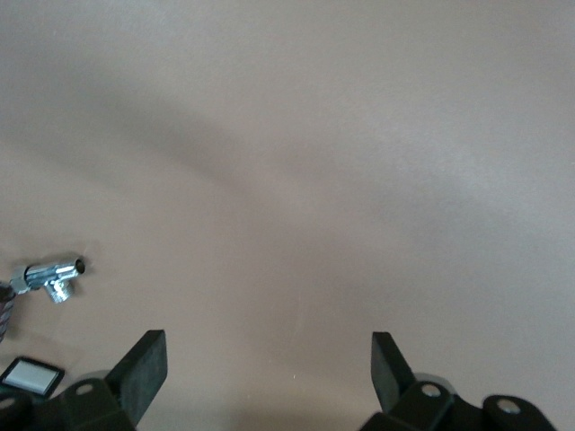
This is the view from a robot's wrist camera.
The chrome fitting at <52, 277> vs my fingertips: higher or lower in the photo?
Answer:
higher
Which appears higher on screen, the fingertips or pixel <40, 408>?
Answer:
the fingertips
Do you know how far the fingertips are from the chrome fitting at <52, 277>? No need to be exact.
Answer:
0.25 metres
